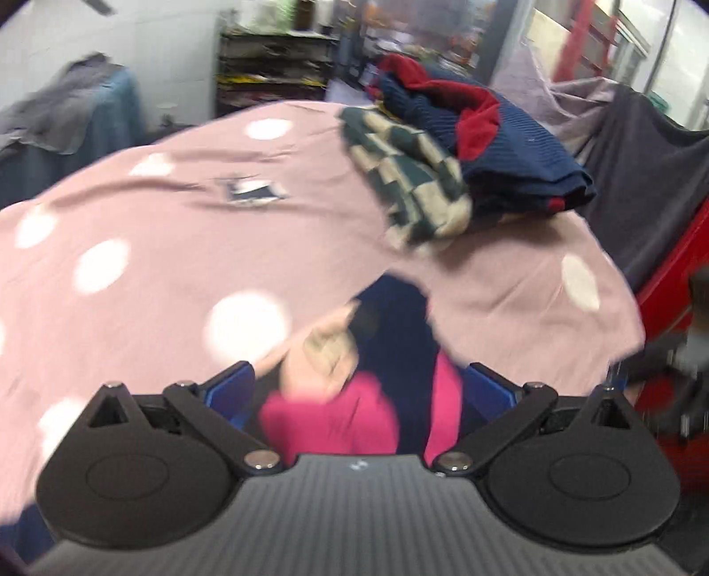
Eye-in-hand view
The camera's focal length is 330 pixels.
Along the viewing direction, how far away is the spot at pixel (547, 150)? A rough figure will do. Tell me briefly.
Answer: About 277 millimetres from the camera.
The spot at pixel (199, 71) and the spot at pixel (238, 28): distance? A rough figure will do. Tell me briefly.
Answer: 533 millimetres
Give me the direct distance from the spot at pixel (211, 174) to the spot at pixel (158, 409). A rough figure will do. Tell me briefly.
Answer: About 312 millimetres apart.
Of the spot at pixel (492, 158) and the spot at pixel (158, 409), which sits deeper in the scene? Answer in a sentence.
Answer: The spot at pixel (492, 158) is deeper.
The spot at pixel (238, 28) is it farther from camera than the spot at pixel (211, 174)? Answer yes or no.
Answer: Yes
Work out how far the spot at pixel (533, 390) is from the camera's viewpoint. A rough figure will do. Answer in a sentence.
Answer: I'd estimate 89 millimetres.
